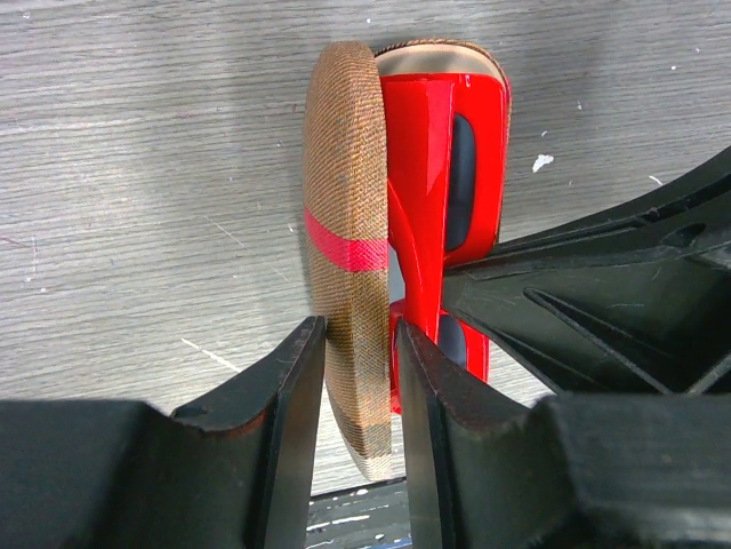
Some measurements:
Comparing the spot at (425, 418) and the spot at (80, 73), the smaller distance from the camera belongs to the spot at (425, 418).
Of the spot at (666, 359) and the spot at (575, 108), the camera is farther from the spot at (575, 108).
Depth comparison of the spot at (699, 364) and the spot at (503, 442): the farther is the spot at (699, 364).
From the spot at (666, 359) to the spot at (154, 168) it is 18.5 cm.
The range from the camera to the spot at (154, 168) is 17.1 cm.
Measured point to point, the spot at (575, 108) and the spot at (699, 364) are 12.3 cm apart.
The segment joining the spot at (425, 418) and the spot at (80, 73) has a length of 16.2 cm.
